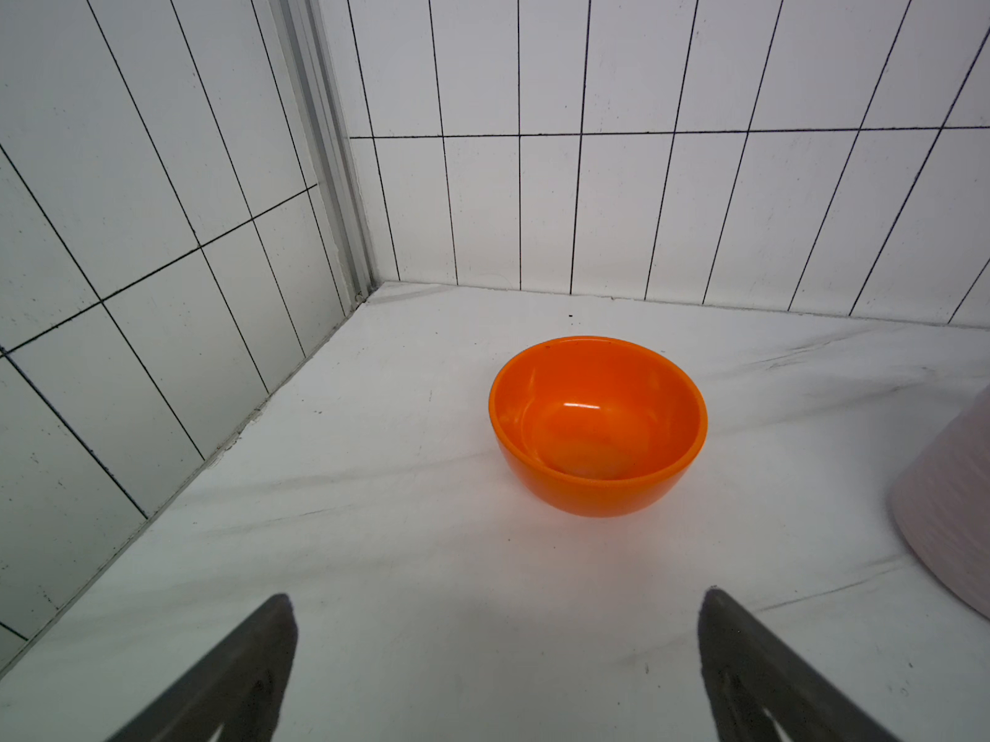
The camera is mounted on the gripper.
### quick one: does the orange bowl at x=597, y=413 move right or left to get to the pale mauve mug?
right

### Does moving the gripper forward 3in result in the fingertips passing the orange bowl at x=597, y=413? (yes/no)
no

